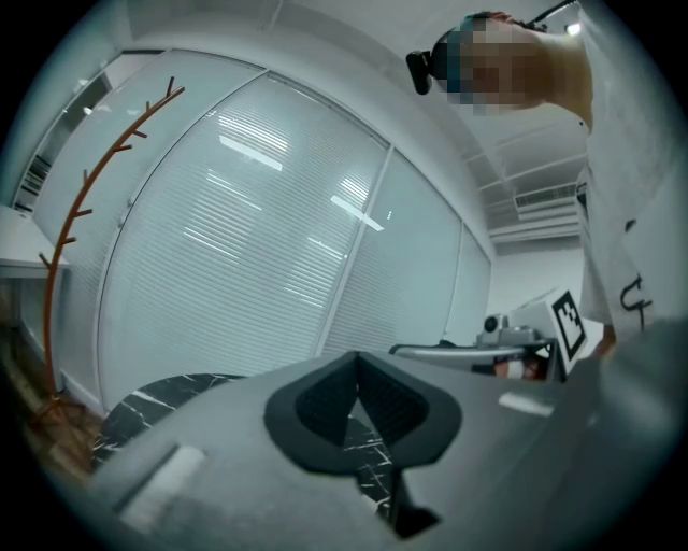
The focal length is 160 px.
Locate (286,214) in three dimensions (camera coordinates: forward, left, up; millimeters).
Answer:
(733, 300, 291)

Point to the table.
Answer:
(161,400)

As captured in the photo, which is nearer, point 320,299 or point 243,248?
point 243,248

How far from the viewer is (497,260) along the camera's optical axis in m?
2.14

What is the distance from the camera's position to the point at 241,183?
0.62 metres

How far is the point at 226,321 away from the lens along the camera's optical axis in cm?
58.6

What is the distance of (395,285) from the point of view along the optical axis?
3.489 feet

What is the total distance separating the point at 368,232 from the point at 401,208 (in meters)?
0.39

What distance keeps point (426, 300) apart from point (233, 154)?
1576mm

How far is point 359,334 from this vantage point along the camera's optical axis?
0.92m

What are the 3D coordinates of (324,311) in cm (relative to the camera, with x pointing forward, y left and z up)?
(82.1, 12.5, -19.1)

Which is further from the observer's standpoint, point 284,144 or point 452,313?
point 452,313

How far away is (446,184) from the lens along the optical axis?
1480mm

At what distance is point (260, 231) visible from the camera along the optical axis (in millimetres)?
675

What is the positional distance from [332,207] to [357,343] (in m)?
0.80

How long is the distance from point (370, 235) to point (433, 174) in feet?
3.65

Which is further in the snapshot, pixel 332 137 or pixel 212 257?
pixel 332 137

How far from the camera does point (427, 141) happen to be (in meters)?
1.38
